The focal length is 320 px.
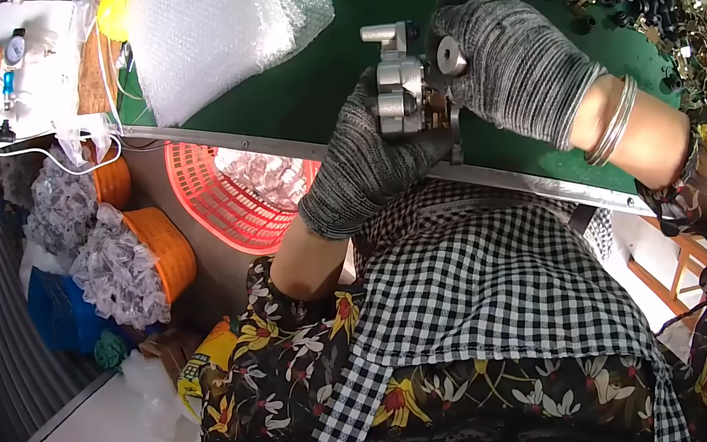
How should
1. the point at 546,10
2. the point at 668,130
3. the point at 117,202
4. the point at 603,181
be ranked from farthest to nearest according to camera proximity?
the point at 117,202 > the point at 603,181 > the point at 546,10 > the point at 668,130

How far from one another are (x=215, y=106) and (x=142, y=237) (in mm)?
1236

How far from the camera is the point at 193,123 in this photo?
1.194 feet

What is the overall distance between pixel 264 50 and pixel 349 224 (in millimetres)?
206

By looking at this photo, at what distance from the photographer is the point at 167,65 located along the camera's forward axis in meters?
0.289

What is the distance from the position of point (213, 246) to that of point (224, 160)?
0.538 metres

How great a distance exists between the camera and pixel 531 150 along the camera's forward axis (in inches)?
10.51

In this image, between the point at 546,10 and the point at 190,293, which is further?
the point at 190,293

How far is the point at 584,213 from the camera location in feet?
0.984

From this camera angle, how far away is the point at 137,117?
0.410 metres

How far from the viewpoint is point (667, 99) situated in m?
0.197

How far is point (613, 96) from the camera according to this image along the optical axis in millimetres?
114

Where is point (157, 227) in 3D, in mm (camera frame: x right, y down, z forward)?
(-980, 59, 1380)

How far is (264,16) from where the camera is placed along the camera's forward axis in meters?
0.260

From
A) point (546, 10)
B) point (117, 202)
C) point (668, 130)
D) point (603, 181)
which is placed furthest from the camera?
point (117, 202)

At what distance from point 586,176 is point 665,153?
166mm

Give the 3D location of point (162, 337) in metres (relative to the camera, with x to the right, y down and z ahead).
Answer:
(-1.043, 0.636, 1.426)

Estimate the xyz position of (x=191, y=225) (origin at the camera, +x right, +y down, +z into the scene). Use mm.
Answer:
(-862, 43, 1547)

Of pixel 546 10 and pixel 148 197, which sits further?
pixel 148 197

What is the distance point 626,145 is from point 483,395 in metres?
0.160

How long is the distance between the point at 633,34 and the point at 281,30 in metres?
0.372

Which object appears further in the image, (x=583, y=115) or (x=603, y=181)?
(x=603, y=181)

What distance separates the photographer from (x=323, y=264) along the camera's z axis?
261 millimetres
